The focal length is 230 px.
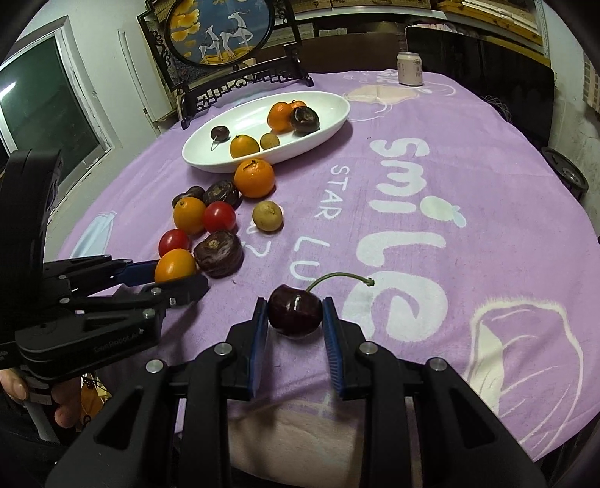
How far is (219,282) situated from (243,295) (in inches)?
1.02

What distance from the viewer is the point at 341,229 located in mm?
180

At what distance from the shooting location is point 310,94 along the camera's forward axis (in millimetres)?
355

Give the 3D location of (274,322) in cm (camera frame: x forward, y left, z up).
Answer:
(11.5, 1.3, -4.0)

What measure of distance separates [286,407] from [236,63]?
73.6 cm

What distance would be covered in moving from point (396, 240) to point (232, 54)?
665 millimetres

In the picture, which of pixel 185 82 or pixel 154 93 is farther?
pixel 154 93

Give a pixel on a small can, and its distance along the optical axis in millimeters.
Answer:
[410, 68], 393 millimeters

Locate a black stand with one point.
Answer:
[224, 36]

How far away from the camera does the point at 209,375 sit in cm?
6.1

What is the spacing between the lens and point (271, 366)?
120 millimetres

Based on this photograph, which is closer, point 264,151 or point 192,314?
point 192,314

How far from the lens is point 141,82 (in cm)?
96.8

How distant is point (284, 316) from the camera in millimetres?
111

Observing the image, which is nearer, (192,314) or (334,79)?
(192,314)

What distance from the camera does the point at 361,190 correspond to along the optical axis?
0.206 m

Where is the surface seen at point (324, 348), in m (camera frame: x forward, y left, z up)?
(0.122, -0.014, -0.059)

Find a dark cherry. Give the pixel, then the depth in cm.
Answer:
(295,310), 11.1 cm

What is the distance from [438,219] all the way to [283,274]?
0.130 meters

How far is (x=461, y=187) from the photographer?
0.588ft
